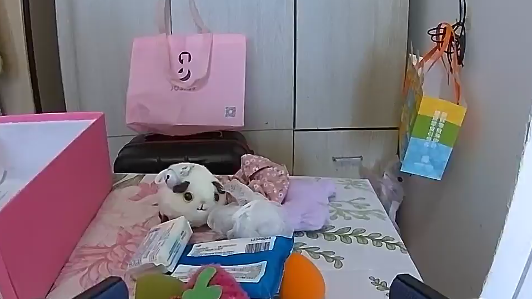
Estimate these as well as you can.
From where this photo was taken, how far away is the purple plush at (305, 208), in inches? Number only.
17.7
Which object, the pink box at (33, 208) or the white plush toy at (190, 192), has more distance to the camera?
white plush toy
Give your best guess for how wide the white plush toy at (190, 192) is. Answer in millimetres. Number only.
74
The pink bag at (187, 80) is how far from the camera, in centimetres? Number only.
105.1
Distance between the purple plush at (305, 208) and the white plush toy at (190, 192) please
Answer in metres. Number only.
0.125
